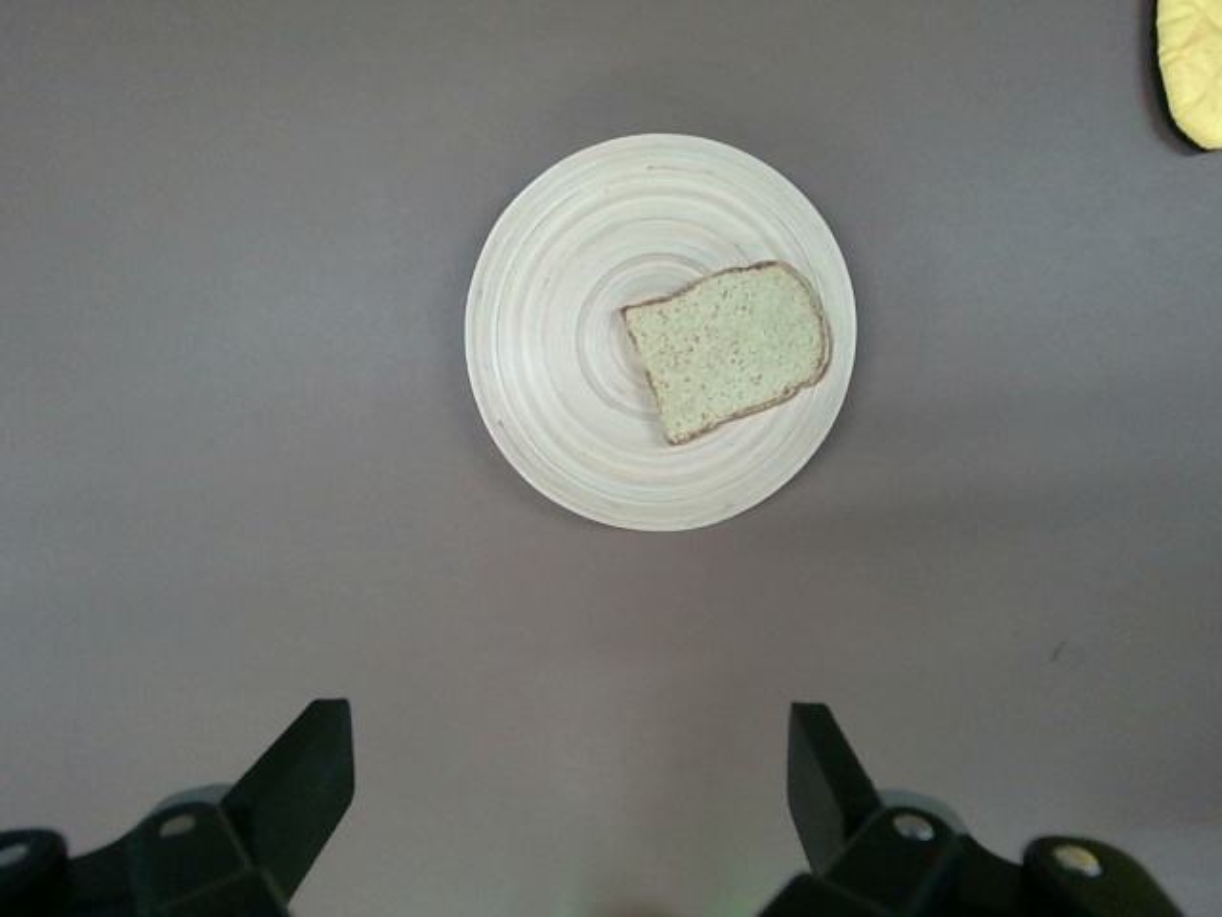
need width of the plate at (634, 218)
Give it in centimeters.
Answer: 29.8 centimeters
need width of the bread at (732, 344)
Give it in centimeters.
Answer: 14.5 centimeters
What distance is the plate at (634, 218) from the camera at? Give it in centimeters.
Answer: 57.7 centimeters
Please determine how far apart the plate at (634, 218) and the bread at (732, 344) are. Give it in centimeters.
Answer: 12.5 centimeters
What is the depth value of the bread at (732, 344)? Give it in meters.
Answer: 0.572 meters
